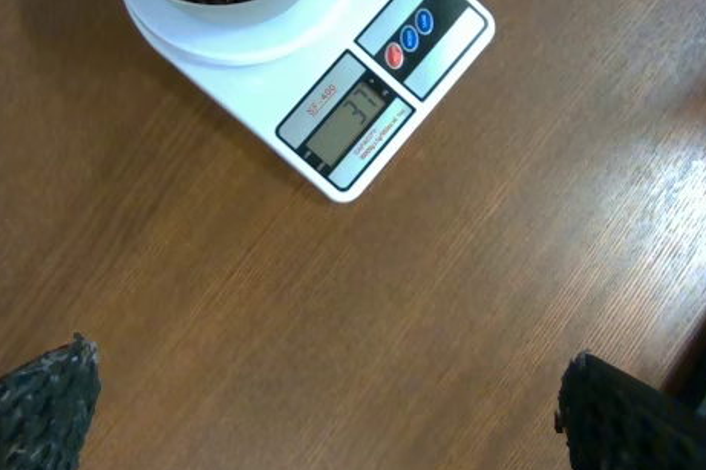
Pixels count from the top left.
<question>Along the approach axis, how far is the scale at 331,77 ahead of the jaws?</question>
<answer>The scale at 331,77 is 0.228 m ahead.</answer>
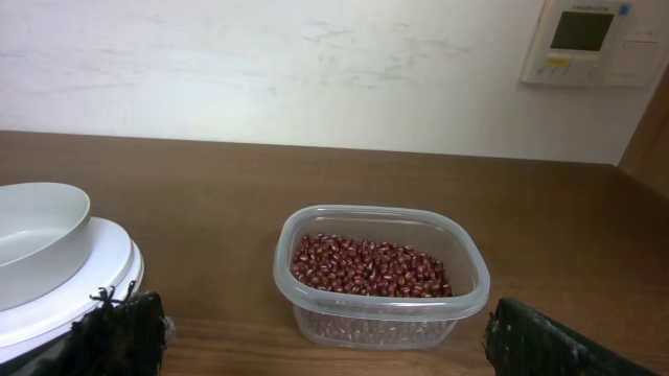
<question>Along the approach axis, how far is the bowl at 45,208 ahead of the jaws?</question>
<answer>The bowl at 45,208 is 0.191 m ahead.</answer>
